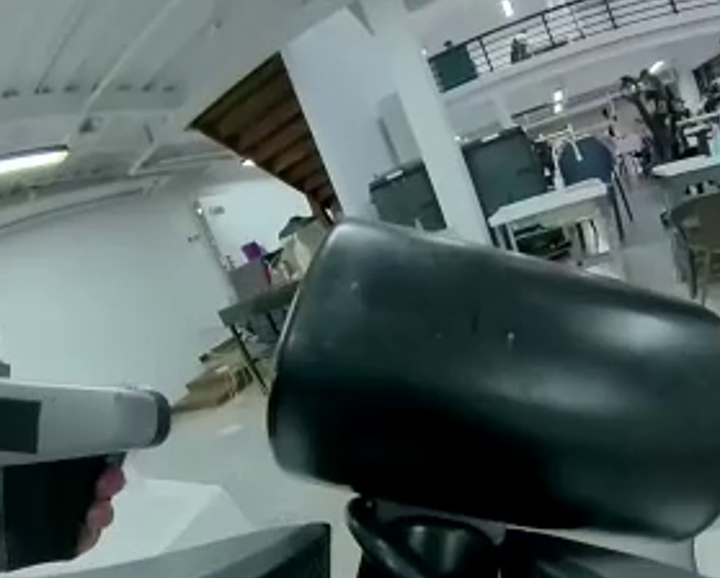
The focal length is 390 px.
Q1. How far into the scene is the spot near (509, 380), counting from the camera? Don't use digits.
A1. seven centimetres

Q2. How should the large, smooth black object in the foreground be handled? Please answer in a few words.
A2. Grip gently; avoid scratching the surface.

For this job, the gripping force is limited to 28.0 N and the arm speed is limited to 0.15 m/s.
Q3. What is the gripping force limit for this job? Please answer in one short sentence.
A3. The gripping force limit is 28.0 N.

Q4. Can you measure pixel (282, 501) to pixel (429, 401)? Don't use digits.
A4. one hundred ninety-eight centimetres

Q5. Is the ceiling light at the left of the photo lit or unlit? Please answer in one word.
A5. Lit

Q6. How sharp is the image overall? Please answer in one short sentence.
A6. The image is rather soft and lacks fine detail.

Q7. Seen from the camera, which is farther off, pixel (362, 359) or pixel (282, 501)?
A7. pixel (282, 501)

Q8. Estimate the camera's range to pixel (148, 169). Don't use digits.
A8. four hundred twenty-seven centimetres

